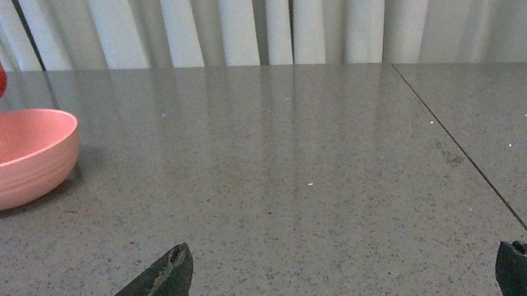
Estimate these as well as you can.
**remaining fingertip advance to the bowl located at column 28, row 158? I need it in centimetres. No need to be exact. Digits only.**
19

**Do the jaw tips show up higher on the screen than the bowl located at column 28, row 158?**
no

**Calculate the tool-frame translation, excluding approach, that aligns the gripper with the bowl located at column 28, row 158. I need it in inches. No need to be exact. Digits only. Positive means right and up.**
-9, -3

